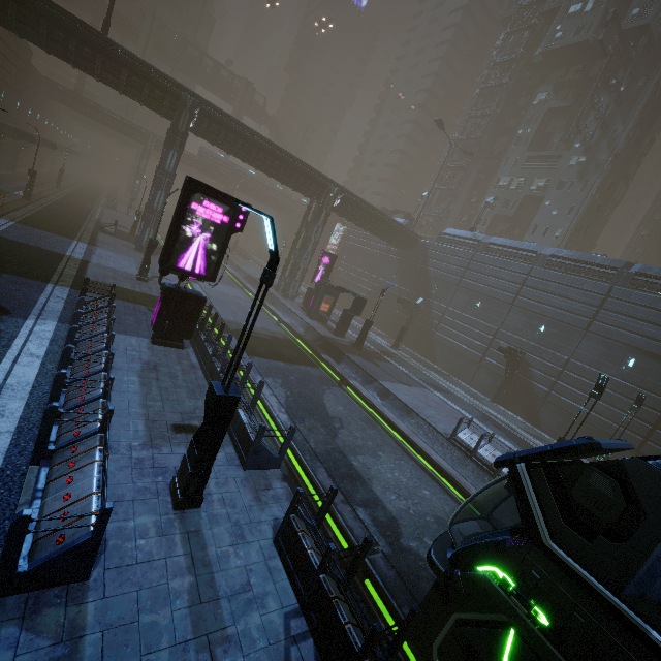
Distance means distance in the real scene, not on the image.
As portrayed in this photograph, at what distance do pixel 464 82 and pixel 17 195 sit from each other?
79805mm

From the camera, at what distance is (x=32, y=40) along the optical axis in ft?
64.7

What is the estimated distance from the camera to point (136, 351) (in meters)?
11.2

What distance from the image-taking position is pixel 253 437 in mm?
8141

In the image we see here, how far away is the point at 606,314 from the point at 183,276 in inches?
1102

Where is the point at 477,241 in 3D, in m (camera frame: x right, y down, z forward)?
(15.11, -9.17, 33.94)

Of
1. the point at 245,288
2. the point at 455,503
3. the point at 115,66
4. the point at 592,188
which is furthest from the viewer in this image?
the point at 592,188

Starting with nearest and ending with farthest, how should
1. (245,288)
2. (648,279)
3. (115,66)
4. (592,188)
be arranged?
1. (115,66)
2. (648,279)
3. (245,288)
4. (592,188)

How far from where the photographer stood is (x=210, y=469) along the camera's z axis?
6.36 meters

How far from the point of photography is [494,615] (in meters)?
4.92

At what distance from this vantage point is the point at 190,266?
1203 centimetres

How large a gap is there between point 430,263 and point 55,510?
122 ft

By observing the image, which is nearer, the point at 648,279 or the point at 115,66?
the point at 115,66

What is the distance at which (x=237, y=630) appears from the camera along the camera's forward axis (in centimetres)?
483

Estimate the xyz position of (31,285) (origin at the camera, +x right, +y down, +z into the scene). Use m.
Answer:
(-11.45, -1.72, 12.66)

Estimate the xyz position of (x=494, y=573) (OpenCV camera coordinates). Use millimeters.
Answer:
(2343, 3481, 4730)

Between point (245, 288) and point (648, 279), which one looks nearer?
point (648, 279)

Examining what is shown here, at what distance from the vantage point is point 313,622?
17.1ft

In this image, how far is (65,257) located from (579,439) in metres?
22.3

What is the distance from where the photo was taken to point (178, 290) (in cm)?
1191

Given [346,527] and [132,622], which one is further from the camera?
[346,527]

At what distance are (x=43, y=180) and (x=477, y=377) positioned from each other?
57.6m

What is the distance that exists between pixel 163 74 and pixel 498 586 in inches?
1183
